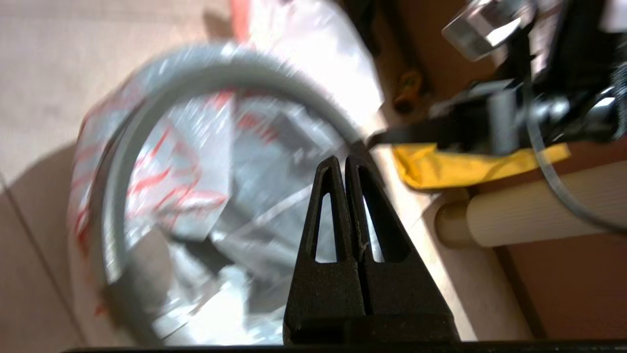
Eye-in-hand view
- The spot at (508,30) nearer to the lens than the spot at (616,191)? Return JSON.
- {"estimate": true}
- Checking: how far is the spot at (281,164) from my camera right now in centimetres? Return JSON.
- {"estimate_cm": 34.5}
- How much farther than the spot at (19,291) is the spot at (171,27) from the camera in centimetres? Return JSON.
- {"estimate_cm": 23.3}
